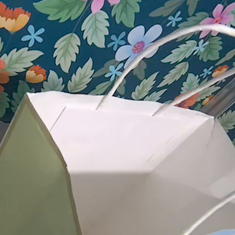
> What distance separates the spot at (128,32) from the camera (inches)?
21.5 inches.
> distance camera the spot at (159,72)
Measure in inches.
26.4 inches.
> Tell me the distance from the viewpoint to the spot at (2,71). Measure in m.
0.470 meters.
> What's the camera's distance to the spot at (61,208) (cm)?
16.0 centimeters.
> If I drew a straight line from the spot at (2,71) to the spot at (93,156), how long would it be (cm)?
26.5 centimeters.
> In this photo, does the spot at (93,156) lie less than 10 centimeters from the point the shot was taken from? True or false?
False.
